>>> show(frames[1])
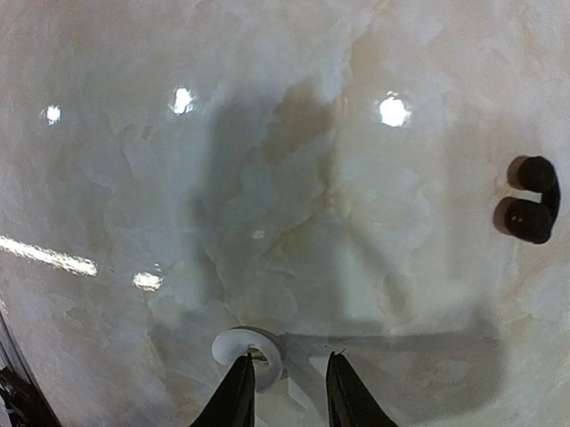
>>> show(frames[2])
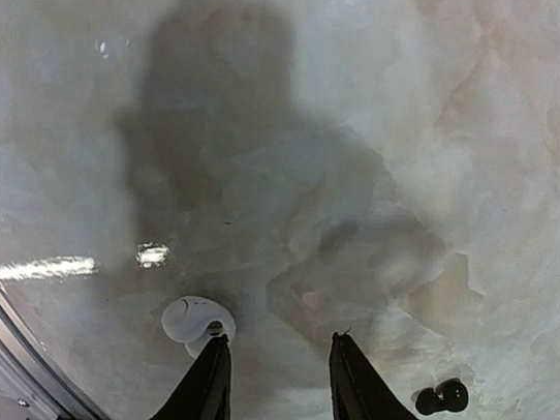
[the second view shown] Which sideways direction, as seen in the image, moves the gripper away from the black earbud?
left
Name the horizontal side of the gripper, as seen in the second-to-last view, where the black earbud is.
right
